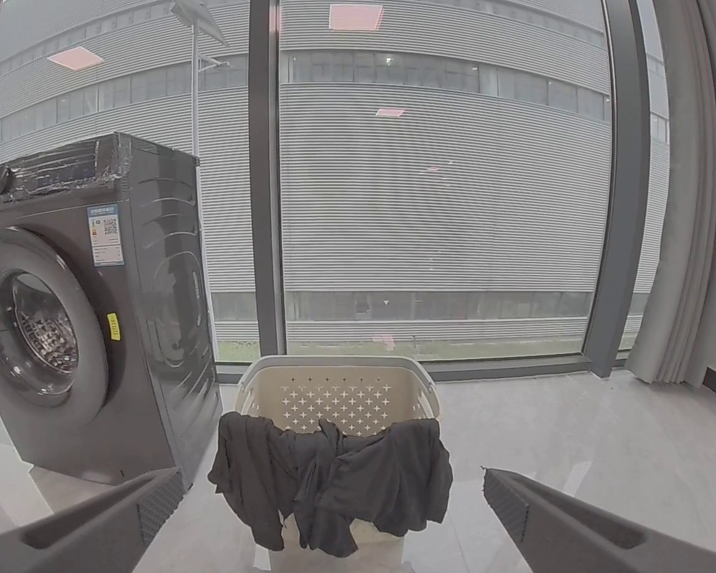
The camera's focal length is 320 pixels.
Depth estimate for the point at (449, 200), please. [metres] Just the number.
1.174
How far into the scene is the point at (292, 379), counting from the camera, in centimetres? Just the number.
71.1
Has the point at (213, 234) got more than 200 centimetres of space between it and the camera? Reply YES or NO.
NO
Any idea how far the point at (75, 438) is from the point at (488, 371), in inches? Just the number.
56.6
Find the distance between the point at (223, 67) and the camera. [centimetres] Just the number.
96.8
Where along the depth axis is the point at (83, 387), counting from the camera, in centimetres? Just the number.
50.4
